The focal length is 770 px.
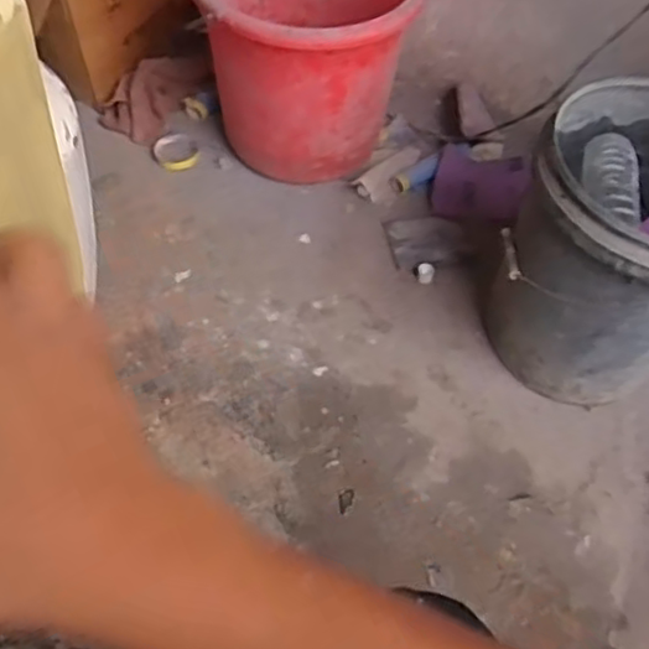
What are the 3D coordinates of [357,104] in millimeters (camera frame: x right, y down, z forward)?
(54, -355, 1243)

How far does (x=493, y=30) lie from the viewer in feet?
4.553

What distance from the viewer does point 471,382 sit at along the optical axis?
45.30 inches

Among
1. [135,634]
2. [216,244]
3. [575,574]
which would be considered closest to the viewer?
[135,634]

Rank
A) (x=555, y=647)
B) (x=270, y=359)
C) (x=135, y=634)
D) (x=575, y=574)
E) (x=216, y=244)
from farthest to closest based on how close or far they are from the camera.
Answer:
(x=216, y=244), (x=270, y=359), (x=575, y=574), (x=555, y=647), (x=135, y=634)

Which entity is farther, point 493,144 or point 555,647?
point 493,144

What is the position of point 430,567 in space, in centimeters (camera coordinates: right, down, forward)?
(13.1, 29.9, 94.6)

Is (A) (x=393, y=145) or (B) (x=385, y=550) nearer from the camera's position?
(B) (x=385, y=550)

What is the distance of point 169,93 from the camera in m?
1.443

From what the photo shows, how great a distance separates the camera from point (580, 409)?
3.730 ft

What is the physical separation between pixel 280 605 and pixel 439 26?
53.60 inches

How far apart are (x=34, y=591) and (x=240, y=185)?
1194 millimetres

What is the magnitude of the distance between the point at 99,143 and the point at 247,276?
38.3 centimetres

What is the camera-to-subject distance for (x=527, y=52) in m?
1.397

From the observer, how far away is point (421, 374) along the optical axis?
114.8cm

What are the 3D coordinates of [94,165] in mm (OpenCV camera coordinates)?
(-391, -271, 1319)

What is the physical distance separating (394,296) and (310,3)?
0.583 m

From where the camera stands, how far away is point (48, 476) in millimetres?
219

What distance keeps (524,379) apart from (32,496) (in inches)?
39.68

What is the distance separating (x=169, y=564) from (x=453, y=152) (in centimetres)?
126.6

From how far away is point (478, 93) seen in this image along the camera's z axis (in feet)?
4.833

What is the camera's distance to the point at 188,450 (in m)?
1.023

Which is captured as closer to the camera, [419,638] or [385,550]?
[419,638]
